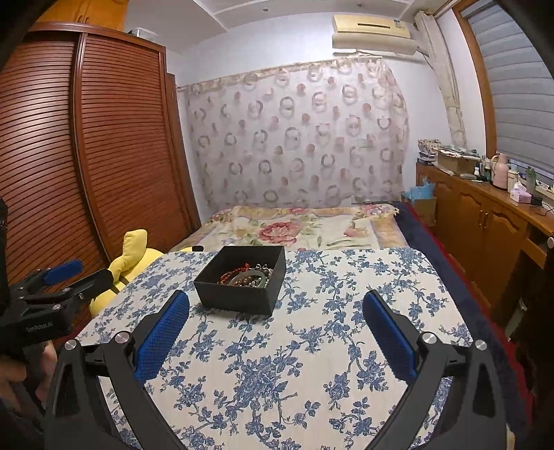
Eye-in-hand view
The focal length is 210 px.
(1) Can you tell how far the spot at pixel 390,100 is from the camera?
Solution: 5.2 feet
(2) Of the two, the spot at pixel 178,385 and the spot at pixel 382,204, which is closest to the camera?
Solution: the spot at pixel 178,385
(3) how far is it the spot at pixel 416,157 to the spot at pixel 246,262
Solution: 7.4 feet
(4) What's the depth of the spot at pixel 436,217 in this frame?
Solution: 4.9 feet
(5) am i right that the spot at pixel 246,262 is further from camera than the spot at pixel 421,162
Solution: no
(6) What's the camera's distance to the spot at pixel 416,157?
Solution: 5.9 feet
